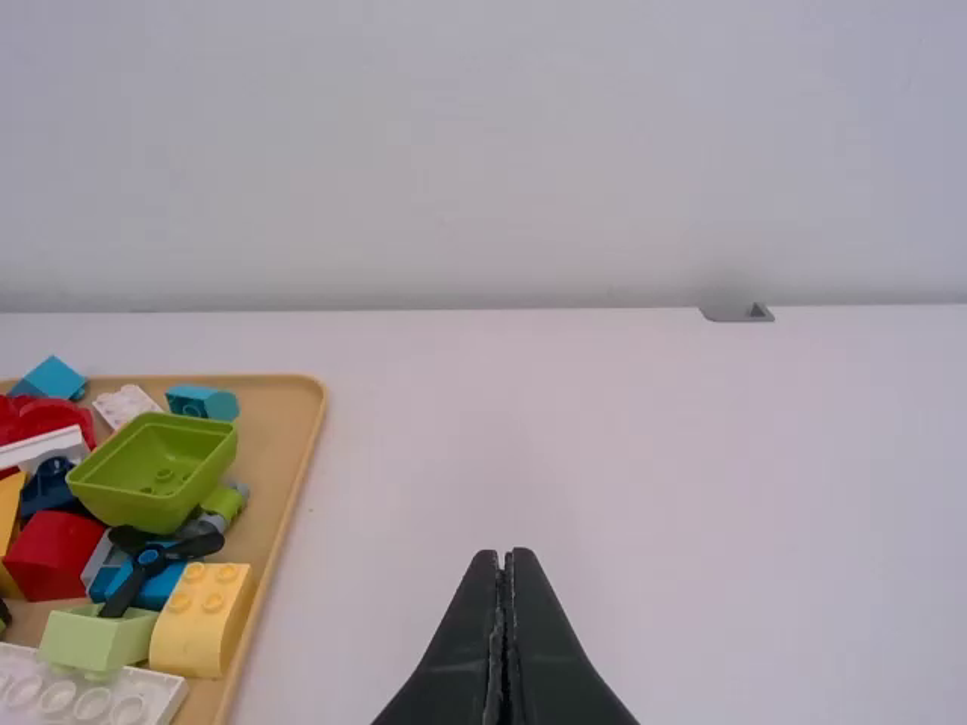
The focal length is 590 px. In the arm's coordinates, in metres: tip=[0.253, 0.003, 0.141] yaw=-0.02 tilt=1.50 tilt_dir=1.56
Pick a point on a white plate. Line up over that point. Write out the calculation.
White plate: pixel (76, 698)
Spot straight below the gripper: below the picture
Gap right in the picture ≈ -0.174 m
Gap up in the picture ≈ 0.075 m
Picture right, in the arm's axes = (cos(yaw), sin(yaw)) = (cos(-0.02), sin(-0.02)) = (1.000, -0.020)
Picture up, in the arm's axes = (-sin(yaw), cos(yaw)) = (0.020, 1.000)
Move = gap right × picture right + gap up × picture up = -0.174 × (1.000, -0.020) + 0.075 × (0.020, 1.000) = (-0.172, 0.078) m
Target = tip + move = (0.253, 0.003) + (-0.172, 0.078) = (0.081, 0.081) m
Distance to move = √((-0.172)² + 0.078²) = 0.189 m
Already lined up (within 0.02 m)? 0.189 ≥ 0.02, so no
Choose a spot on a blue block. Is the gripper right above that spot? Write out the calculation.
Blue block: pixel (168, 586)
Spot straight below the gripper: below the picture
Gap right in the picture ≈ -0.159 m
Gap up in the picture ≈ 0.125 m
Picture right, in the arm's axes = (cos(yaw), sin(yaw)) = (cos(-0.02), sin(-0.02)) = (1.000, -0.020)
Picture up, in the arm's axes = (-sin(yaw), cos(yaw)) = (0.020, 1.000)
Move = gap right × picture right + gap up × picture up = -0.159 × (1.000, -0.020) + 0.125 × (0.020, 1.000) = (-0.157, 0.128) m
Target = tip + move = (0.253, 0.003) + (-0.157, 0.128) = (0.096, 0.131) m
Distance to move = √((-0.157)² + 0.128²) = 0.203 m
Lined up (within 0.02 m)? 0.203 ≥ 0.02, so no
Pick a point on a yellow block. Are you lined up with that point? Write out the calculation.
Yellow block: pixel (203, 621)
Spot straight below the gripper: below the picture
Gap right in the picture ≈ -0.135 m
Gap up in the picture ≈ 0.107 m
Picture right, in the arm's axes = (cos(yaw), sin(yaw)) = (cos(-0.02), sin(-0.02)) = (1.000, -0.020)
Picture up, in the arm's axes = (-sin(yaw), cos(yaw)) = (0.020, 1.000)
Move = gap right × picture right + gap up × picture up = -0.135 × (1.000, -0.020) + 0.107 × (0.020, 1.000) = (-0.133, 0.110) m
Target = tip + move = (0.253, 0.003) + (-0.133, 0.110) = (0.120, 0.113) m
Distance to move = √((-0.133)² + 0.110²) = 0.173 m
Lined up (within 0.02 m)? 0.173 ≥ 0.02, so no
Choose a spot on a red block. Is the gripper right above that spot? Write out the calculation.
Red block: pixel (53, 556)
Spot straight below the gripper: below the picture
Gap right in the picture ≈ -0.219 m
Gap up in the picture ≈ 0.137 m
Picture right, in the arm's axes = (cos(yaw), sin(yaw)) = (cos(-0.02), sin(-0.02)) = (1.000, -0.020)
Picture up, in the arm's axes = (-sin(yaw), cos(yaw)) = (0.020, 1.000)
Move = gap right × picture right + gap up × picture up = -0.219 × (1.000, -0.020) + 0.137 × (0.020, 1.000) = (-0.216, 0.141) m
Target = tip + move = (0.253, 0.003) + (-0.216, 0.141) = (0.037, 0.144) m
Distance to move = √((-0.216)² + 0.141²) = 0.258 m
Lined up (within 0.02 m)? 0.258 ≥ 0.02, so no
